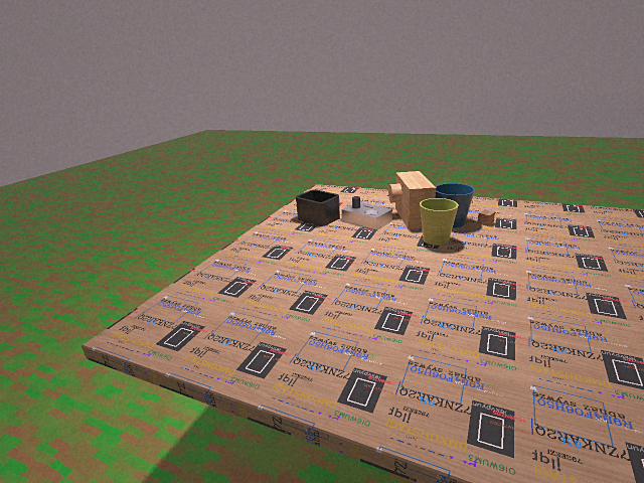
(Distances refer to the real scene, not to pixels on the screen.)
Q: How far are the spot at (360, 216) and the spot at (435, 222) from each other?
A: 20.1 cm
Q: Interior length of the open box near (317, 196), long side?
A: 8.4 cm
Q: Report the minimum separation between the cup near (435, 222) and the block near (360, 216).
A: 10.8 cm
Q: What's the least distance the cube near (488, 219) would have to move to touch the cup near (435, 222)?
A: 10.9 cm
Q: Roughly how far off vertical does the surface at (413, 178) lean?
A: 90°
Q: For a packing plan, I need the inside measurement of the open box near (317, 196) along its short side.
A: 6.5 cm
